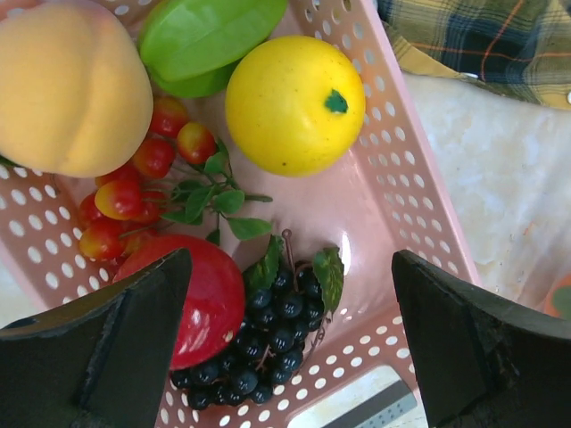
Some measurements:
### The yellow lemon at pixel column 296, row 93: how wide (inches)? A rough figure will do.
3

